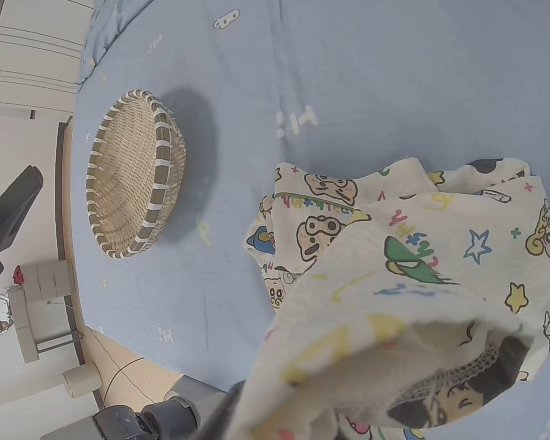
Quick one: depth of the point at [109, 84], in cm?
That's 56.4 cm.
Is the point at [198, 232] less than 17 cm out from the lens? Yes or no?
No.
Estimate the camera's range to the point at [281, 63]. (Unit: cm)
It's roughly 28.0 cm from the lens.
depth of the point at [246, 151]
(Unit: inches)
About 11.8 in from the camera.
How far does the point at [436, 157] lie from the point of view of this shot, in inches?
7.7 in.
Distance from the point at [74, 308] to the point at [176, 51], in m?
Around 3.012 m.
